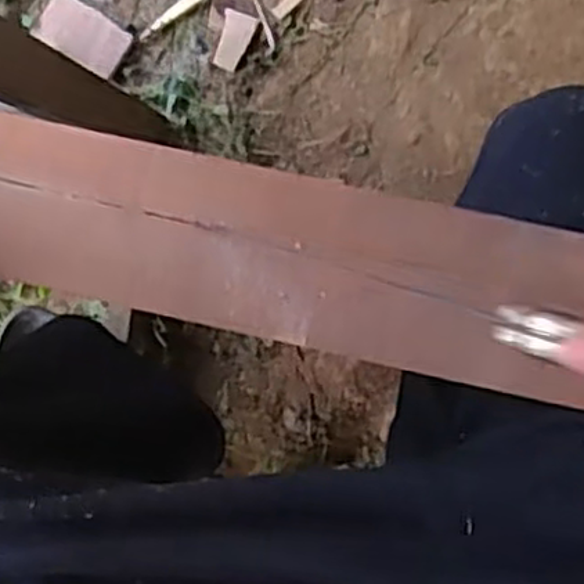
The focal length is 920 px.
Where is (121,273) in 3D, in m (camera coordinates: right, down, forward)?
(-0.099, -0.010, 0.532)

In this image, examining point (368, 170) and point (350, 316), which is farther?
point (368, 170)

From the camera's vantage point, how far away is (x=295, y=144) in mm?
1080

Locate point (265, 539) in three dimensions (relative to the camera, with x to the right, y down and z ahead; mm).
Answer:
(-16, 142, 520)

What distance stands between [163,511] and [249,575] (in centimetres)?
6.1

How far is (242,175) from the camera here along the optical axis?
20.82 inches

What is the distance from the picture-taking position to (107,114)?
3.190ft

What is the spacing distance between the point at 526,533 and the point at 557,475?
0.119 ft

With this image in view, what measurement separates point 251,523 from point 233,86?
67.3cm

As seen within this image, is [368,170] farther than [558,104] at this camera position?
Yes

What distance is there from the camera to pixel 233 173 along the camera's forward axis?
1.735 ft

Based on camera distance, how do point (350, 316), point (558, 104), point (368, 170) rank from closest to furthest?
point (350, 316) → point (558, 104) → point (368, 170)

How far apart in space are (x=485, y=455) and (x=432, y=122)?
59.0 centimetres

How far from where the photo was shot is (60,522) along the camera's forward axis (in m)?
0.519

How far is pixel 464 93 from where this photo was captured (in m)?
1.020

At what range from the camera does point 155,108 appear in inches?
43.19

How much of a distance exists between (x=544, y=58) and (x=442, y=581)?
0.668 meters

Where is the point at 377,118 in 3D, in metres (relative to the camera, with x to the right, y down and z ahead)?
(0.096, -0.194, 1.051)

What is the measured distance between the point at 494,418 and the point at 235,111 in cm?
65.1

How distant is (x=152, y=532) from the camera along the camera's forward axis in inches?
20.51

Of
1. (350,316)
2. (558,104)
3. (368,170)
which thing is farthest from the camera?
(368,170)

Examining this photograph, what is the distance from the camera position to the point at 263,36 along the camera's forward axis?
1077 mm
